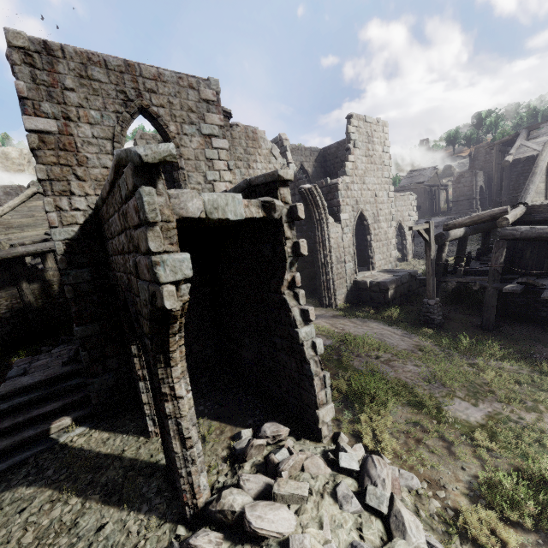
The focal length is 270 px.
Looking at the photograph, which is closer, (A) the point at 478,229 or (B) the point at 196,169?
(B) the point at 196,169

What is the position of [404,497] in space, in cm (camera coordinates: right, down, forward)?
(256, 437, 537)

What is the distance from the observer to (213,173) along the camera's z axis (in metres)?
10.4

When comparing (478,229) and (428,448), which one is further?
(478,229)

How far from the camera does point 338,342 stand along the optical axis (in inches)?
451

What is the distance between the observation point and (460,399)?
25.5 ft

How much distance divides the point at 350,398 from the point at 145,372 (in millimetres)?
5888

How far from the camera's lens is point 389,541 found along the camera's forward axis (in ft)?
15.2

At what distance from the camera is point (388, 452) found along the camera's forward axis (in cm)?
622

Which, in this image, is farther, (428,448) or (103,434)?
(103,434)

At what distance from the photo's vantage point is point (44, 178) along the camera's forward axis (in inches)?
295

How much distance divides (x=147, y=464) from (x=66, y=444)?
9.44 ft

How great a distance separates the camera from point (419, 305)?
15.4m

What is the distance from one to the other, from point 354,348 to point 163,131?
10453 mm

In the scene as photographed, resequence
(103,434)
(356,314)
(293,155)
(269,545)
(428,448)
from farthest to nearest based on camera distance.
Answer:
(293,155)
(356,314)
(103,434)
(428,448)
(269,545)

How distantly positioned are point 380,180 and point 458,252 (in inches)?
266

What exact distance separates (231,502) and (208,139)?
10.7 m

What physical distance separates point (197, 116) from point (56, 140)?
4.51m

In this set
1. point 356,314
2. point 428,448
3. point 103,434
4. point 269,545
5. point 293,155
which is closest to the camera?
point 269,545

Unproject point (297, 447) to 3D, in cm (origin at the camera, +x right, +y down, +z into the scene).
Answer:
(56, 410, 648)

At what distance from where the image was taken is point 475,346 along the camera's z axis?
10.5m

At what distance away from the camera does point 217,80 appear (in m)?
10.4

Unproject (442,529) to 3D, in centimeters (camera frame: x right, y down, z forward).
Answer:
(297, 451, 484)
